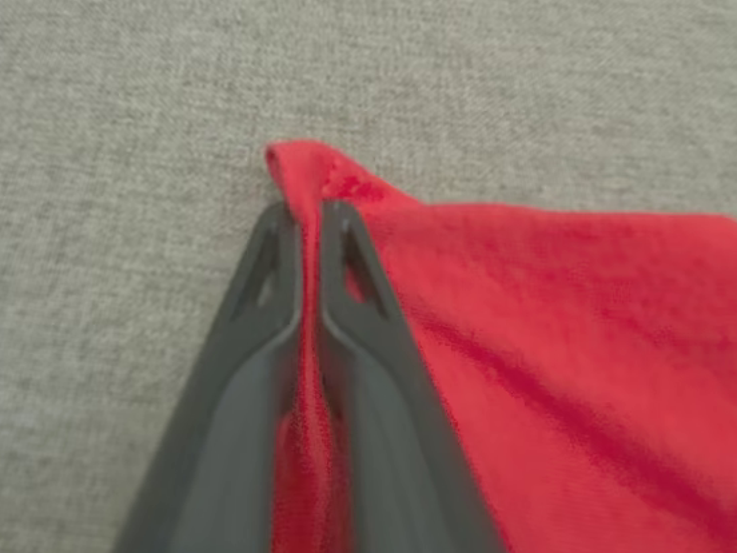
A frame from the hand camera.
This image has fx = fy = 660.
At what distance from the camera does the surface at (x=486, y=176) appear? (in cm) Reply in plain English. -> The z-distance from the camera to the surface at (x=486, y=176) is 11.4 cm.
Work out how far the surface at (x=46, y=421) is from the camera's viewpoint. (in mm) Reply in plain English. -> The distance between the lens and the surface at (x=46, y=421) is 83 mm.
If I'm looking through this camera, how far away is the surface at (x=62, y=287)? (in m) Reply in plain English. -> Looking through the camera, the surface at (x=62, y=287) is about 0.091 m away.
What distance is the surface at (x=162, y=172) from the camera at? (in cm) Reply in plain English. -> The surface at (x=162, y=172) has a depth from the camera of 10.2 cm.
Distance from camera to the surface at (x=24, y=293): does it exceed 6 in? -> No
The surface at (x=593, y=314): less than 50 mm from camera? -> No
